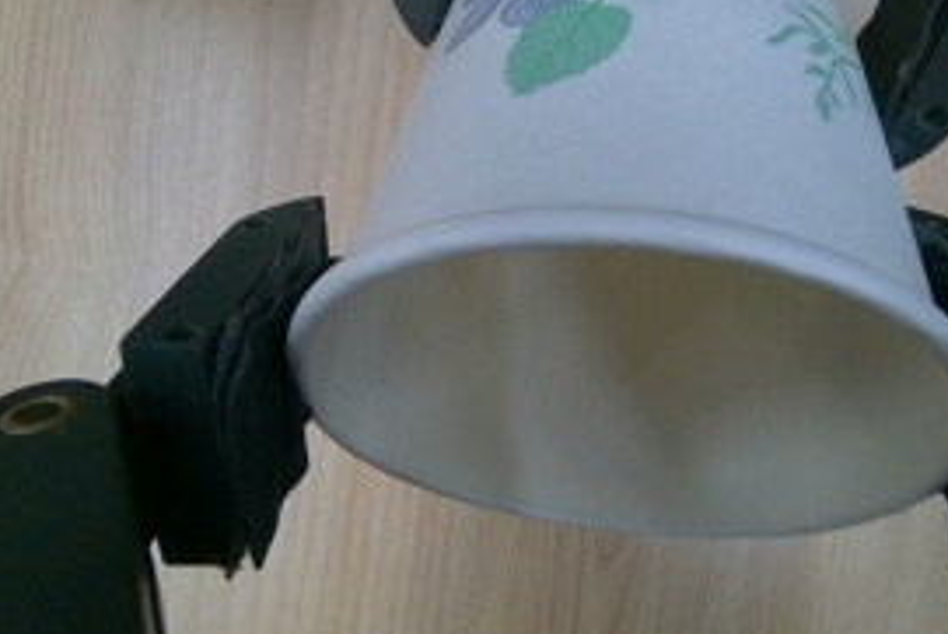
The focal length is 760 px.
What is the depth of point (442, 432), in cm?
9.1
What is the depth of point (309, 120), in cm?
21.9
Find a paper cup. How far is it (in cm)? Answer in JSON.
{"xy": [627, 341], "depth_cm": 9.8}
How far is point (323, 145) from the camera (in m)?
0.220
